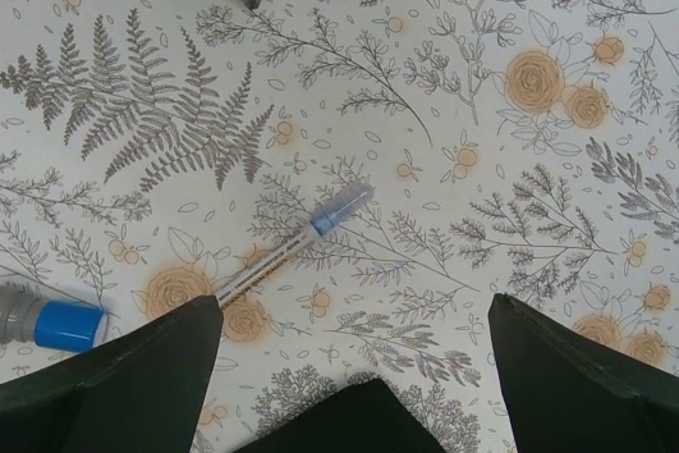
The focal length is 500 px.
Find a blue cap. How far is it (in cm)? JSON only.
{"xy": [67, 325], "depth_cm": 28.1}
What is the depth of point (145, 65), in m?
0.29
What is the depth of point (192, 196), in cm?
30.6
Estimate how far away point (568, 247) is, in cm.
33.8
